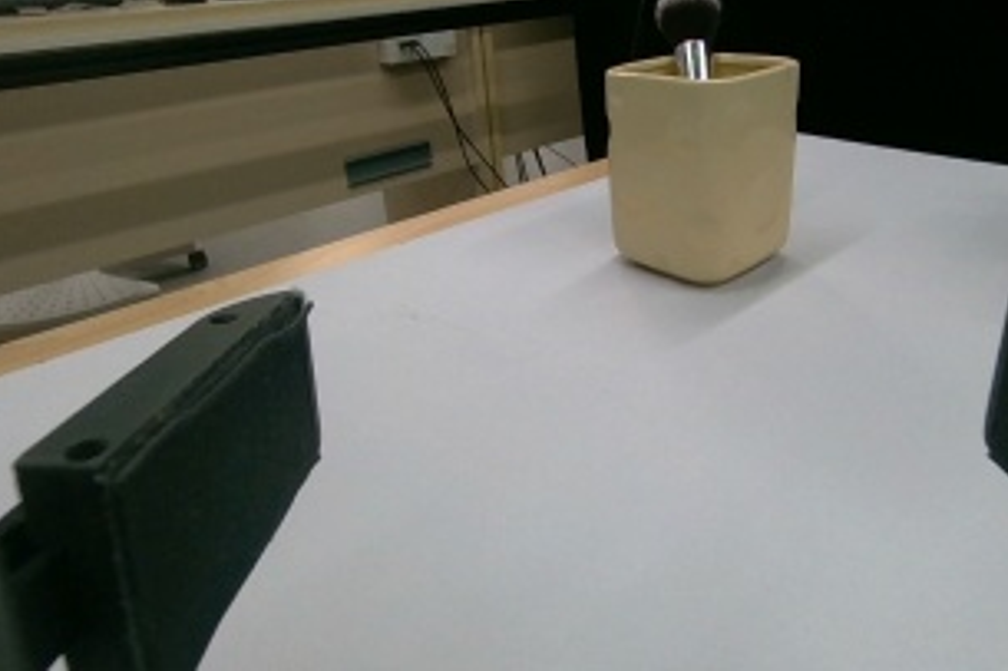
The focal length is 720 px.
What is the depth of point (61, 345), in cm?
41.1
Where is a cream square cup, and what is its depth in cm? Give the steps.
Pixel: (702, 153)
Opposite edges: (702, 80), (702, 282)
Size in the image = 282 - 80 = 202 px
Real size ≈ 10.3 cm
Depth = focal length · real size / size in the image = 720 · 10.3 / 202 = 36.7 cm
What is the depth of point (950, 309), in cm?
34.7
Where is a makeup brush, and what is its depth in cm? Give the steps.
Pixel: (692, 8)
Opposite edges: (662, 31), (715, 31)
Size in the image = 715 - 662 = 53 px
Real size ≈ 3.0 cm
Depth = focal length · real size / size in the image = 720 · 3.0 / 53 = 40.8 cm
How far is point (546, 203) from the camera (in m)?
0.530
